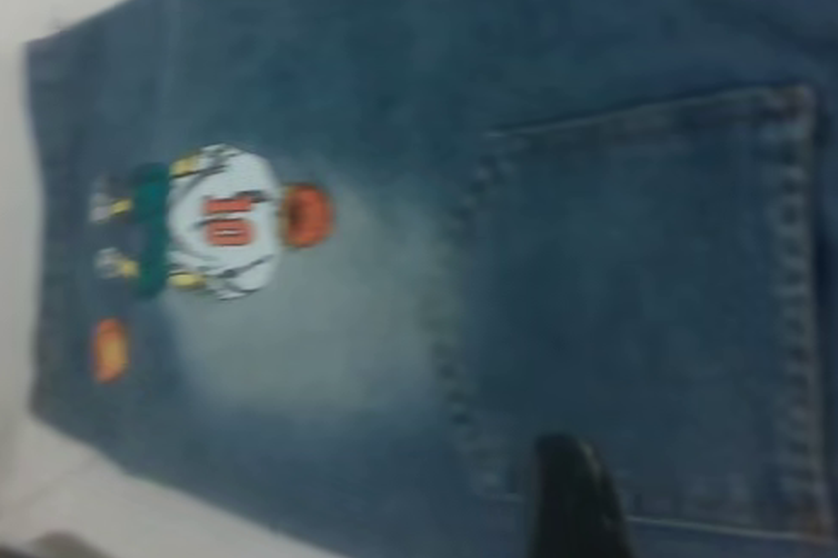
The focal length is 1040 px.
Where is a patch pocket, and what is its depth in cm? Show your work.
Position in the image: (632, 314)
Edge pixels: (619, 112), (638, 519)
Size in the image = √((638 − 619)² + (519 − 112)²) = 407 px
True size ≈ 11.8 cm
Distance = focal length × true size / size in the image = 1040 × 11.8 / 407 = 30.2 cm
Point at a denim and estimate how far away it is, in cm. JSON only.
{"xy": [598, 96], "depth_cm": 31.1}
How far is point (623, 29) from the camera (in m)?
0.304
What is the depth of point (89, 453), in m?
0.504
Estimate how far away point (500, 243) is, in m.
0.336
